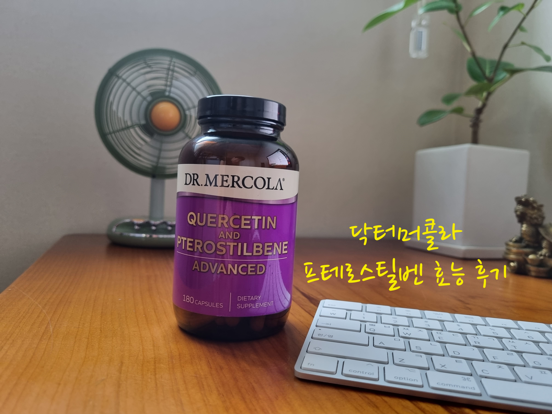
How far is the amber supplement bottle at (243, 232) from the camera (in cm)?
26.5
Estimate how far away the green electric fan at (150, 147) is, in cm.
60.2
